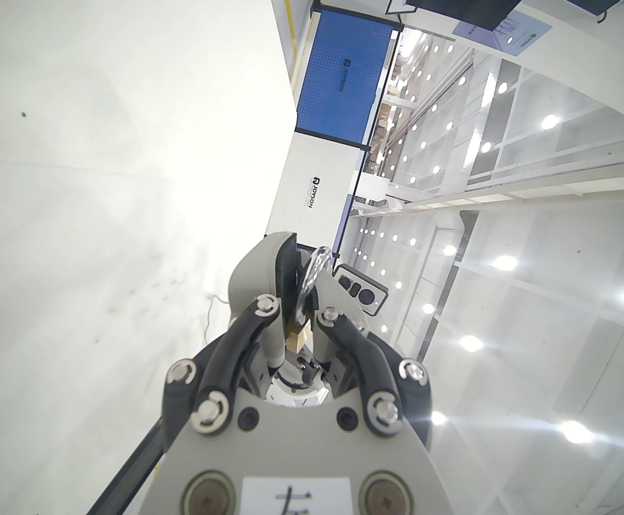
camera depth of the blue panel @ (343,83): 111 in
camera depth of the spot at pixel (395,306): 363 in
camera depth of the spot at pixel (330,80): 111 in
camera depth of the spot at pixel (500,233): 257 in
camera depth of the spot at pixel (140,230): 7 in
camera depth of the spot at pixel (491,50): 100 in
